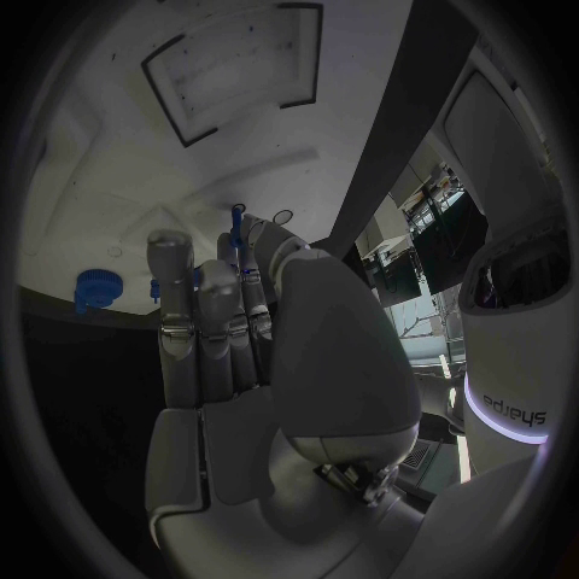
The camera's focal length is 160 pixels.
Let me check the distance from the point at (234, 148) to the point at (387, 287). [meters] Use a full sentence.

The point at (234, 148) and the point at (387, 287) are 1.783 m apart.

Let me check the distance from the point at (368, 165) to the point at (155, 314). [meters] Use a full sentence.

The point at (368, 165) and the point at (155, 314) are 0.431 m apart.

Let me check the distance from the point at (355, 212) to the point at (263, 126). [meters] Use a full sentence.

The point at (355, 212) and the point at (263, 126) are 0.196 m apart.

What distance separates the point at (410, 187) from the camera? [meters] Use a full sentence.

Judging by eye, the point at (410, 187) is 0.738 m from the camera.

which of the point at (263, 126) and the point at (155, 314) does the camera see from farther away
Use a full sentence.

In this photo, of the point at (263, 126) and the point at (155, 314), the more distant one is the point at (155, 314).

